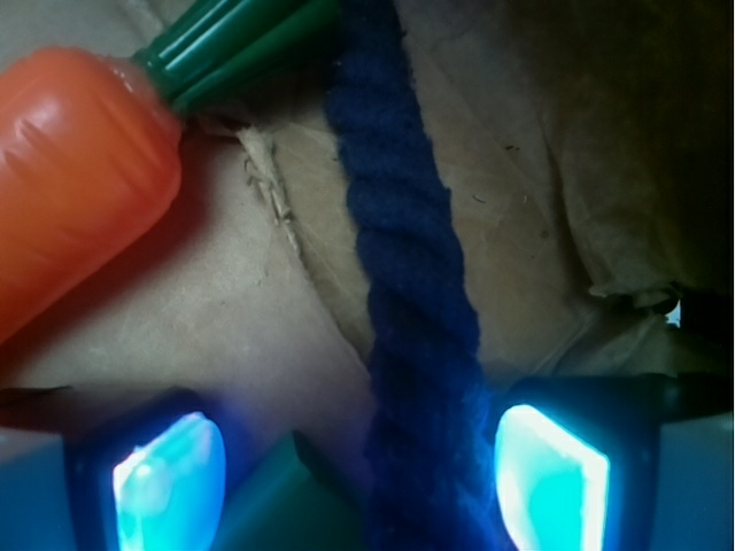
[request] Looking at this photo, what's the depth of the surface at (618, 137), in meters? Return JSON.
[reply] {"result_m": 0.076}
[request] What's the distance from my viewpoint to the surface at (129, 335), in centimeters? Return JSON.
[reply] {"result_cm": 6.7}
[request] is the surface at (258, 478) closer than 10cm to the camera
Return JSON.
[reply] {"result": true}
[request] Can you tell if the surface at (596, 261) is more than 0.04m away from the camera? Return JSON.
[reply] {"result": true}
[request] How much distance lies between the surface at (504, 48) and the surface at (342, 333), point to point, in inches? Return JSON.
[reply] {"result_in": 2.9}
